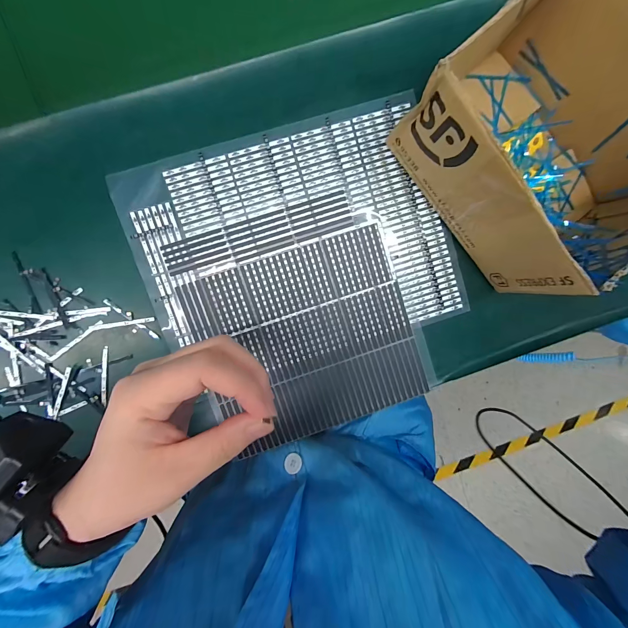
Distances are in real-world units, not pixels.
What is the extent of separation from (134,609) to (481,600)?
9.17 inches

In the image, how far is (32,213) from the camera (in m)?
0.271

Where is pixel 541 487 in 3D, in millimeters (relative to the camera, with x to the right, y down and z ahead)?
(876, 669, 1122)

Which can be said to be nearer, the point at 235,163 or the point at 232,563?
the point at 232,563

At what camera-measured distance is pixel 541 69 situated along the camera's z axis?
26.7cm

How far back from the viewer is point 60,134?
0.258 m

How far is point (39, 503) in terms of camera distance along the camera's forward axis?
0.504ft

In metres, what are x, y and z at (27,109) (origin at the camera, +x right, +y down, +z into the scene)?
(-0.296, -0.210, 0.300)

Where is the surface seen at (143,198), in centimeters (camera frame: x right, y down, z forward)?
(-15.9, -10.8, 27.1)

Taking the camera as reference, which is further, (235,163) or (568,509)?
(568,509)

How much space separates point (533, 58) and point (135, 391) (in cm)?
41.6

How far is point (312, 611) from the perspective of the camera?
195mm

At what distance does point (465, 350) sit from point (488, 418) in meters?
1.030

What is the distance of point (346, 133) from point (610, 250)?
24.8 cm

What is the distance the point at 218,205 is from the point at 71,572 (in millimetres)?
284

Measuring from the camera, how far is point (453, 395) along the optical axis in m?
1.143

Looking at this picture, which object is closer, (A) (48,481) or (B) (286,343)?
(A) (48,481)

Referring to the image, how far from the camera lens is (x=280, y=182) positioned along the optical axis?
0.924 ft

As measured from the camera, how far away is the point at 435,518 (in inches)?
9.52

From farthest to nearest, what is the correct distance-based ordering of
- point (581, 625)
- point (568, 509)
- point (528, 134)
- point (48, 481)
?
point (568, 509) → point (528, 134) → point (581, 625) → point (48, 481)

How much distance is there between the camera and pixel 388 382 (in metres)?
0.308

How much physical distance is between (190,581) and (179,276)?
24.2 cm

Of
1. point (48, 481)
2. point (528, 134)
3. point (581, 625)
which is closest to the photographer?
point (48, 481)
